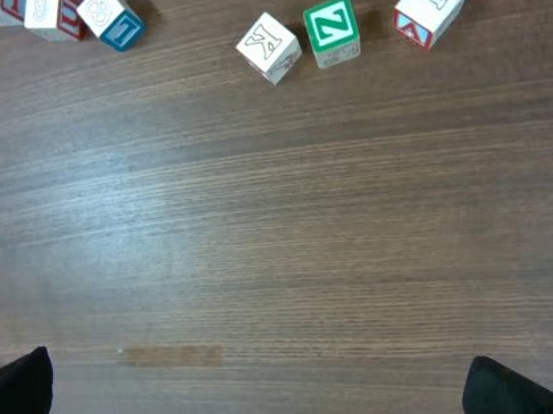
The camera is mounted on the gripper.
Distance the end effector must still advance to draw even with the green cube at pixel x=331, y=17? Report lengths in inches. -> 8.9 in or so.
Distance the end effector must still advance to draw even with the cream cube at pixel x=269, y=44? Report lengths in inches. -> 9.1 in or so.
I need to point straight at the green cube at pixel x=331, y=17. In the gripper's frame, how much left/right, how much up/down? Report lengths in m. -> It's 0.045 m right and 0.075 m up.
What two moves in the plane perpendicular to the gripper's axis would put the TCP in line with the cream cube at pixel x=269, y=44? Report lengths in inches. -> Go 0.2 in right and 2.3 in up.
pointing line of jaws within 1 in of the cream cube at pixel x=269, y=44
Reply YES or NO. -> NO.
